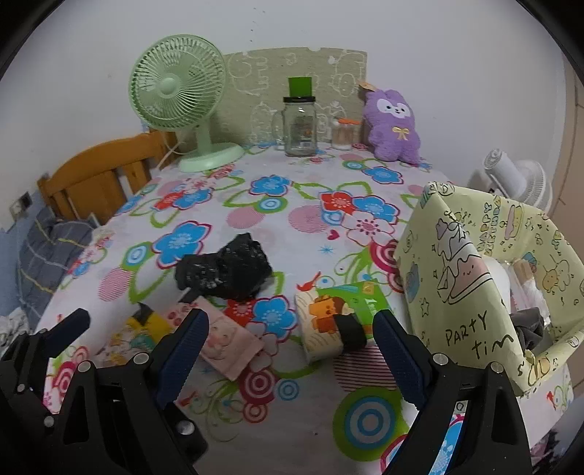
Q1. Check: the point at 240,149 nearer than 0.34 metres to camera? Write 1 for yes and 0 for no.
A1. 0

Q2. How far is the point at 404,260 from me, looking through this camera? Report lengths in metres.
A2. 0.183 metres

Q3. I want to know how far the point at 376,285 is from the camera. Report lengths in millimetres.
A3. 175 millimetres

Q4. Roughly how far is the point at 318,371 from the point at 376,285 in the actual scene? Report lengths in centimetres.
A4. 8.3 centimetres

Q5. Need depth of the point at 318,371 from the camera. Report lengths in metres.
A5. 0.148 metres

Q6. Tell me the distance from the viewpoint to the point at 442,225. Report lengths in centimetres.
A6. 12.0 centimetres

